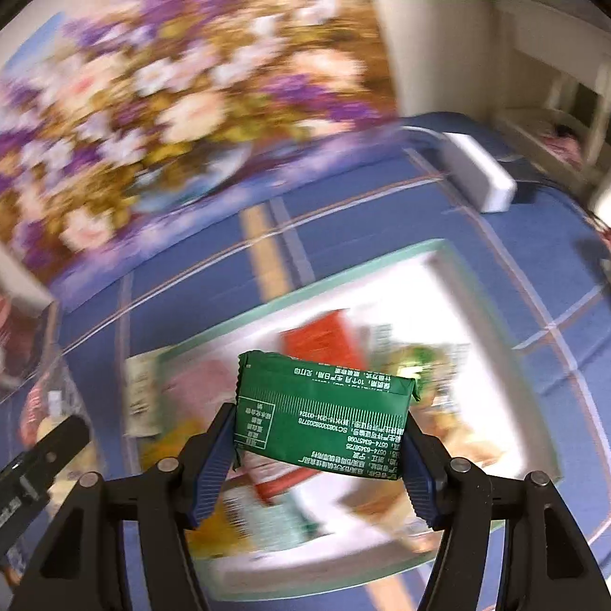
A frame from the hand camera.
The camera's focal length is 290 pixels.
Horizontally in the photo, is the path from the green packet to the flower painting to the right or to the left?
left
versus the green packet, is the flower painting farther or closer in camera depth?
farther
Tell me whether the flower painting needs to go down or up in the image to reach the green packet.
down
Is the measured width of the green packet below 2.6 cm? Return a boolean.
false
